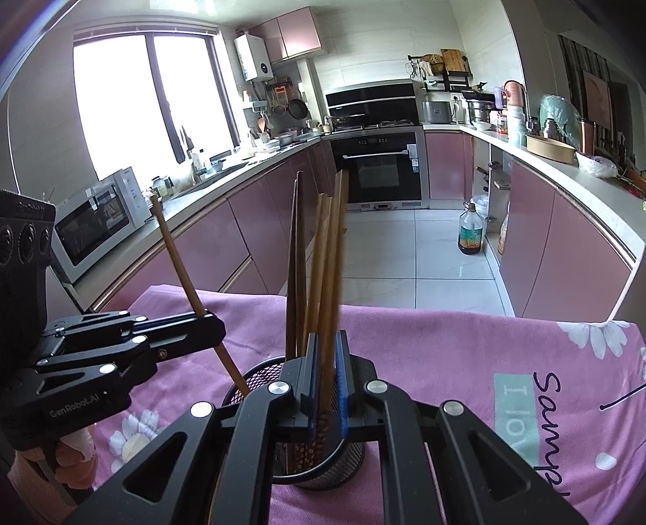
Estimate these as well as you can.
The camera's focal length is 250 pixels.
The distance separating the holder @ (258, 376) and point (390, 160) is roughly 2.109 m.
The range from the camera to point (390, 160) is 1.871 m.
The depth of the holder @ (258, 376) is 0.158 m.
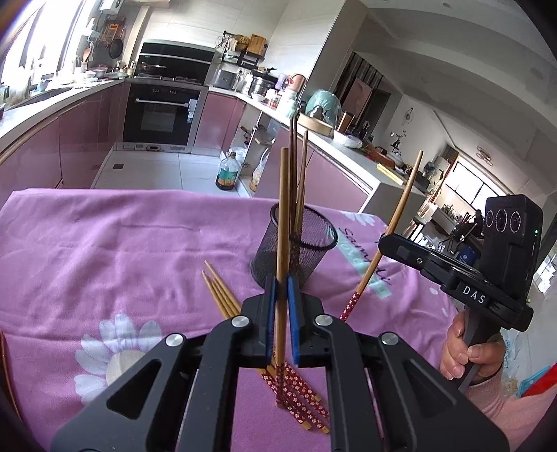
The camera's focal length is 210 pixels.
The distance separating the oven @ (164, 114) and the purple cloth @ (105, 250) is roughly 2.082 m.
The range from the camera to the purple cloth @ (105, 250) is 0.200 m.
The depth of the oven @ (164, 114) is 1.687 m.
